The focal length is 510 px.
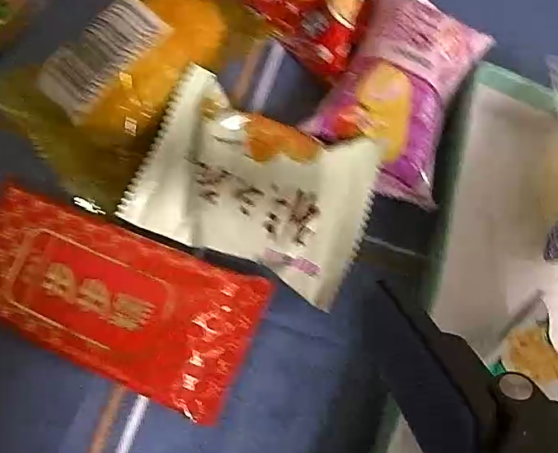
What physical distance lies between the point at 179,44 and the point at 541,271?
7.60 inches

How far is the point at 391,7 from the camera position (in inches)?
8.11

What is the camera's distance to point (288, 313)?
7.79 inches

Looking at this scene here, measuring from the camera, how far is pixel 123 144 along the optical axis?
0.181 m

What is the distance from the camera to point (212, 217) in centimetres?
18.5

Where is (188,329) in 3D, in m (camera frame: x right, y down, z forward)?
(-0.032, 0.038, 0.181)

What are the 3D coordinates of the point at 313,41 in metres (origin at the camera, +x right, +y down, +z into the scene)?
(0.017, -0.077, 0.204)

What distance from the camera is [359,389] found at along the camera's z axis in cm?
19.6

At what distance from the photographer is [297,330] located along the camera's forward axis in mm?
197

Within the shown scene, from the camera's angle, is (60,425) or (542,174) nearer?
(60,425)

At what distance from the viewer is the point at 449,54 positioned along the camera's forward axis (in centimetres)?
19.9

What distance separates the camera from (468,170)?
224 mm

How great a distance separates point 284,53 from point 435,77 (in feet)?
0.238

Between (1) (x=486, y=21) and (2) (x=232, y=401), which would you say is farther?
(1) (x=486, y=21)

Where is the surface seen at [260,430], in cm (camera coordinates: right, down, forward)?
(-0.4, 7.9, 18.5)

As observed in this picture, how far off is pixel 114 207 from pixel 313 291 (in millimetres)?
82

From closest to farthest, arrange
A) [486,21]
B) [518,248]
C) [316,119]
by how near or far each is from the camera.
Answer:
[316,119] → [518,248] → [486,21]

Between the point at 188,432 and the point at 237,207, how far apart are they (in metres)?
0.088

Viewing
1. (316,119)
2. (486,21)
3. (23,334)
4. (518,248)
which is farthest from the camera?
(486,21)

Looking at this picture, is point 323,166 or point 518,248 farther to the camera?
point 518,248

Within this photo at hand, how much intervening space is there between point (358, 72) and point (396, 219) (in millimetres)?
64

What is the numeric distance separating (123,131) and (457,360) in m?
0.140

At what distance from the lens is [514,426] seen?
72 mm
